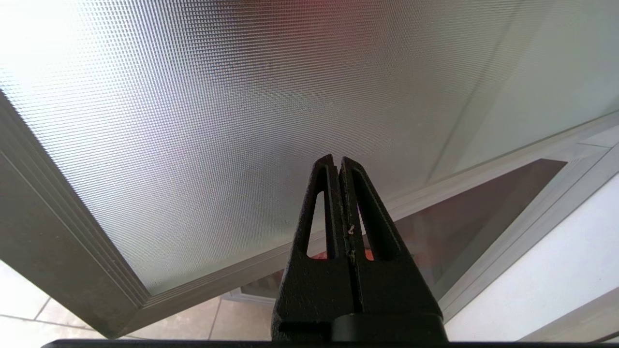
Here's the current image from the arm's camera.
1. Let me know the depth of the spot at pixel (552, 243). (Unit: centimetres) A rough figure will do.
Approximately 54 centimetres.
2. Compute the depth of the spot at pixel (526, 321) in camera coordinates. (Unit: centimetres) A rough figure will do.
Approximately 57 centimetres.
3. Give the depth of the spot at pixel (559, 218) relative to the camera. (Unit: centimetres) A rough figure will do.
Approximately 51 centimetres.
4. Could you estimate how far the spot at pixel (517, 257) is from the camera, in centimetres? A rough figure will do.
Approximately 61 centimetres.
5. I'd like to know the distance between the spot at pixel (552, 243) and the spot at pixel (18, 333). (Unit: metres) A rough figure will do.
Approximately 1.50 metres.
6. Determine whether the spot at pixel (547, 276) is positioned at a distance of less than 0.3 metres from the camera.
No.
